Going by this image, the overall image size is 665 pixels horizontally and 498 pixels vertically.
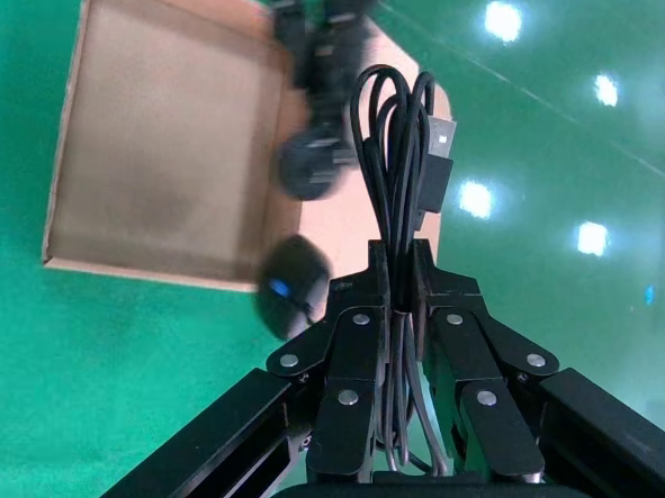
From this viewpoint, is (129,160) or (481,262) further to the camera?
(481,262)

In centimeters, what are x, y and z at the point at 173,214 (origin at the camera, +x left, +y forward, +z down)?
(13.5, 43.1, -3.0)

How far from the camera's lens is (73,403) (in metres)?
0.386

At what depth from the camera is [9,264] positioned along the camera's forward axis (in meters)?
0.369

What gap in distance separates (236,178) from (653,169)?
83.9 centimetres

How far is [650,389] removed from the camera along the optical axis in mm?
884

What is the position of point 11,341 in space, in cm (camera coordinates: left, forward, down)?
(22.9, 36.8, 6.6)

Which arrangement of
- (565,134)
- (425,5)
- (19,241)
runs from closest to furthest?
(19,241) < (425,5) < (565,134)

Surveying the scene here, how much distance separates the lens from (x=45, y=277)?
0.381m

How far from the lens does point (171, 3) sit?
428 mm

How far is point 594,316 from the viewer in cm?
78.0

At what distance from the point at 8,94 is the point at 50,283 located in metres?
0.140

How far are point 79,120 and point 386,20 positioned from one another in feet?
1.139

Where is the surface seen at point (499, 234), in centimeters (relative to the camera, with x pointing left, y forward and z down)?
(-22.7, 65.4, -2.0)

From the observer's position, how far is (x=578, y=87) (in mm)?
767

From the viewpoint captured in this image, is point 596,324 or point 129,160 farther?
point 596,324

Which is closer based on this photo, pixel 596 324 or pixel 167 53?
pixel 167 53

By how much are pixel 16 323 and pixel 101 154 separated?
0.461 ft

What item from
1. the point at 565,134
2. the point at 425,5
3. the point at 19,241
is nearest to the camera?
the point at 19,241

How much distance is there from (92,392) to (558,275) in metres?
0.633

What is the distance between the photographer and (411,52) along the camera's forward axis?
578mm

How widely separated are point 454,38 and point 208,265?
425 millimetres

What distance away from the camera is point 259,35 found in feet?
1.521
